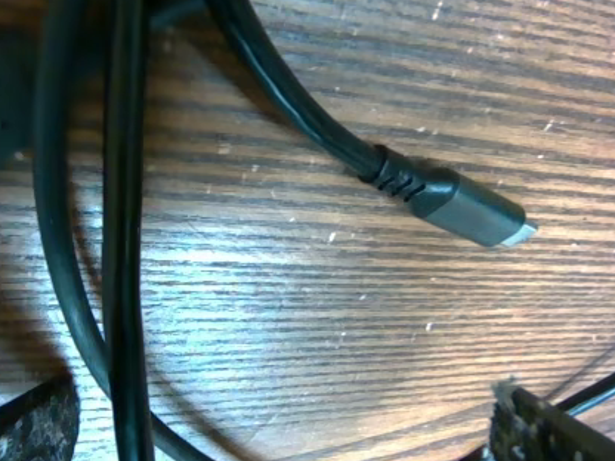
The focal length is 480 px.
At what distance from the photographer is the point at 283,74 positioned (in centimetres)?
7.3

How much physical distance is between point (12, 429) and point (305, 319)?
56 mm

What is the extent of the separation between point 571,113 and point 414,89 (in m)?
0.036

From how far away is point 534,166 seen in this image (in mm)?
100

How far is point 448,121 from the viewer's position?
0.292 feet

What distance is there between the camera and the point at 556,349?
137 mm

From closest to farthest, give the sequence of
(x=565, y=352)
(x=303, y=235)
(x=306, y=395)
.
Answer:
(x=303, y=235), (x=306, y=395), (x=565, y=352)

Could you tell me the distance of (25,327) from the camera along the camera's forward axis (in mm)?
83

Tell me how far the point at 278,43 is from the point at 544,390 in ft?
0.426

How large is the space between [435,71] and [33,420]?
3.57 inches

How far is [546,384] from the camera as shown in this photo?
0.475 feet

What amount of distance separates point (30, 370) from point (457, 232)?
88mm

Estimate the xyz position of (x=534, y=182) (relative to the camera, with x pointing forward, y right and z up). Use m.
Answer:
(0.103, 0.048, 0.010)

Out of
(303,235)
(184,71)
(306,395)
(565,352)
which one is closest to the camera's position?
(184,71)

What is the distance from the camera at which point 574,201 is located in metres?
0.109

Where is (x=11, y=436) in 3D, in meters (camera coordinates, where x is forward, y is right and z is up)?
(0.072, -0.046, -0.032)

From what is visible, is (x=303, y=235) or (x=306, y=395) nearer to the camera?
(x=303, y=235)

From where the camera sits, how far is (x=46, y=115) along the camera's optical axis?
0.210 feet

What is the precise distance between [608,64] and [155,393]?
112mm

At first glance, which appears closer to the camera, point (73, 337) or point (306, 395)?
point (73, 337)

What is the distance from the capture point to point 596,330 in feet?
0.453

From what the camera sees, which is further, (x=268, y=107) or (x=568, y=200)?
(x=568, y=200)

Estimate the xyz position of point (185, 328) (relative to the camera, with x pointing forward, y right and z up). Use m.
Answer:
(0.094, -0.024, -0.020)
